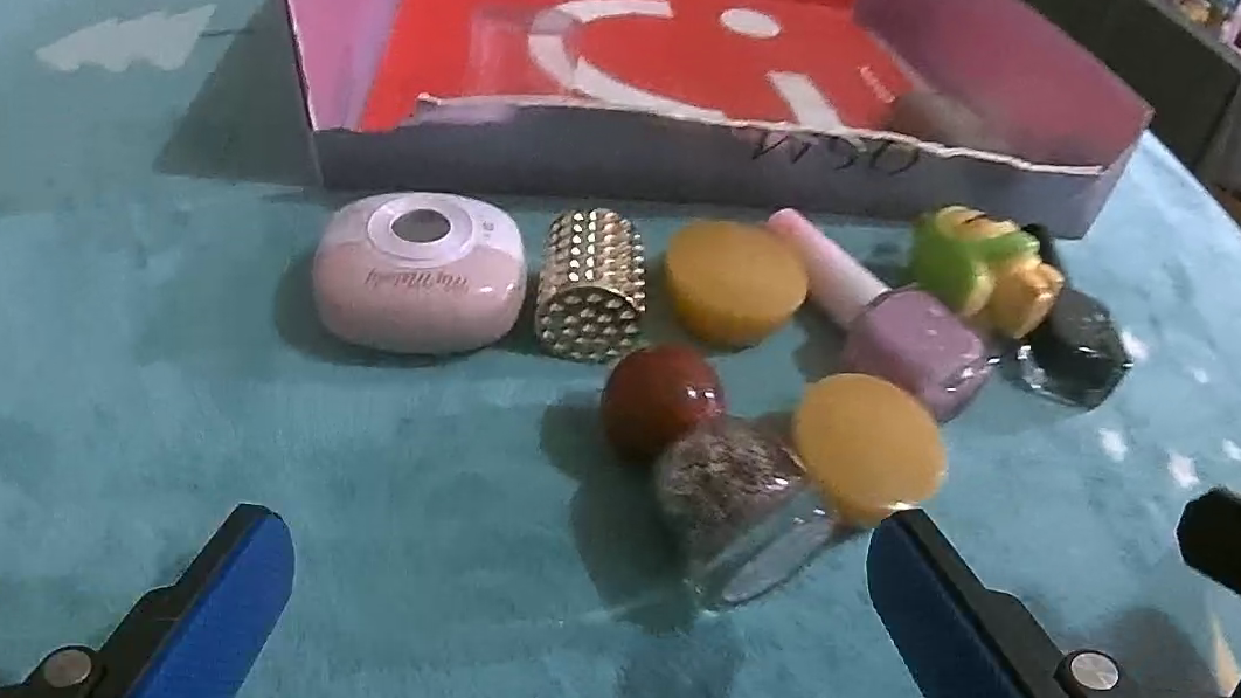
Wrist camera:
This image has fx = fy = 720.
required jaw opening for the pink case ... 2 inches
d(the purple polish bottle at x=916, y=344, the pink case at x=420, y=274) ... 5 inches
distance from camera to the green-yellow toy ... 7 inches
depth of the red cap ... 6 inches
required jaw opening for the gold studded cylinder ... 1 inch
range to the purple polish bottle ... 7 inches
